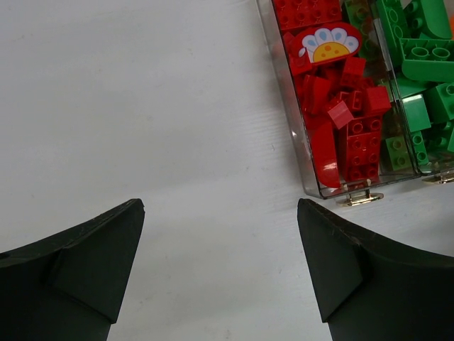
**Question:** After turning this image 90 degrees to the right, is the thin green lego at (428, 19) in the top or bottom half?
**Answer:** bottom

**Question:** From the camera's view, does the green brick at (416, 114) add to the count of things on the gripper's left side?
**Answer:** no

